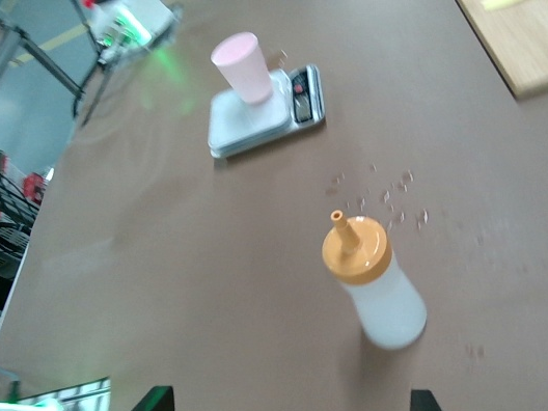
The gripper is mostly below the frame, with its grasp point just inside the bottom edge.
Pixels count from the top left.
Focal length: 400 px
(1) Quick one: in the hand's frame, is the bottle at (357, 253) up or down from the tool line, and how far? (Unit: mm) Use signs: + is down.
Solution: -41
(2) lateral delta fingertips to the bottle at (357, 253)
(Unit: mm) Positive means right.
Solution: 39
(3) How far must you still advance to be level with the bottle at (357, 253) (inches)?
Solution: 5.7
